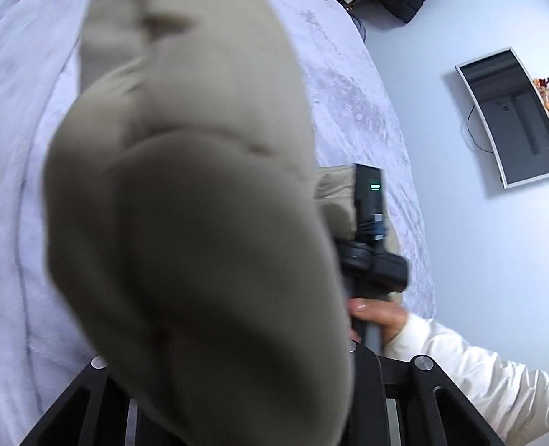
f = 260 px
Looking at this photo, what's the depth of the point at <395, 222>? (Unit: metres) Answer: It's about 0.61 metres away.
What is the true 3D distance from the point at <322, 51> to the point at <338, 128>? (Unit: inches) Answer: About 12 inches, straight-line.
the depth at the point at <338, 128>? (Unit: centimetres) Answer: Around 55 centimetres.
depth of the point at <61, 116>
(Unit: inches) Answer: About 8 inches from the camera.
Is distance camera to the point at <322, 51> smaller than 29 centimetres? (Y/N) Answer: N.
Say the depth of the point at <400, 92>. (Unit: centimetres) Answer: That's 137 centimetres.
